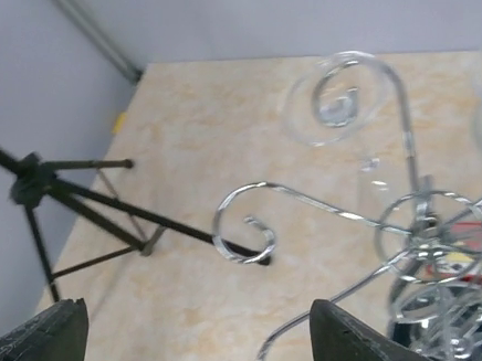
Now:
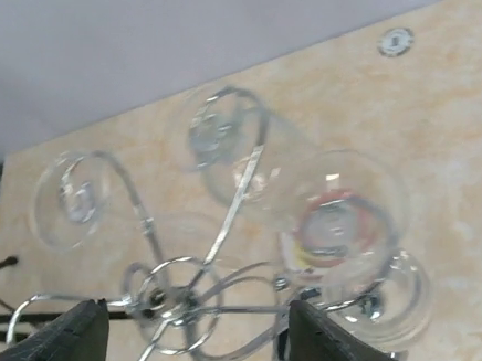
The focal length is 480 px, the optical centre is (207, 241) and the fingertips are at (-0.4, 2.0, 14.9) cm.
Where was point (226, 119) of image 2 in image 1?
out of view
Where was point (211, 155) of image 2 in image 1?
out of view
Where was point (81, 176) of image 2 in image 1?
[348, 81]
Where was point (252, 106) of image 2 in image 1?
out of view
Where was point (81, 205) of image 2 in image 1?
[338, 110]
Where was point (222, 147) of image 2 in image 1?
out of view
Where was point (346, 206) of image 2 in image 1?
out of view
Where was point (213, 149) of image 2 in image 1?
out of view
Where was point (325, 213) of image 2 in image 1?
out of view
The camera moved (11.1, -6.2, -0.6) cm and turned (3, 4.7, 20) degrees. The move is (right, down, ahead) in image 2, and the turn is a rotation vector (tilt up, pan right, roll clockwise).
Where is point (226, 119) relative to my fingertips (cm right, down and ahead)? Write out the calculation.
Match in image 1: out of view, so can't triangulate
Depth ≈ 26.6 cm
Right of the camera = (x − centre x) × depth ÷ focal length = (226 − 207) × 26.6 ÷ 480 = 1.1 cm
Down from the camera = (y − centre y) × depth ÷ focal length = (119 − 241) × 26.6 ÷ 480 = -6.8 cm
Offset = (right, down, depth) − fingertips = (1.1, -6.8, 26.6) − (-0.4, 2.0, 14.9) = (1.5, -8.8, 11.7) cm
Between the fingers? no
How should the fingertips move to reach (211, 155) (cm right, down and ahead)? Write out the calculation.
Match in image 1: out of view, so can't triangulate
Depth ≈ 27.2 cm
Right of the camera = (x − centre x) × depth ÷ focal length = (211 − 207) × 27.2 ÷ 480 = 0.2 cm
Down from the camera = (y − centre y) × depth ÷ focal length = (155 − 241) × 27.2 ÷ 480 = -4.9 cm
Offset = (right, down, depth) − fingertips = (0.2, -4.9, 27.2) − (-0.4, 2.0, 14.9) = (0.6, -6.9, 12.3) cm
Between the fingers? no
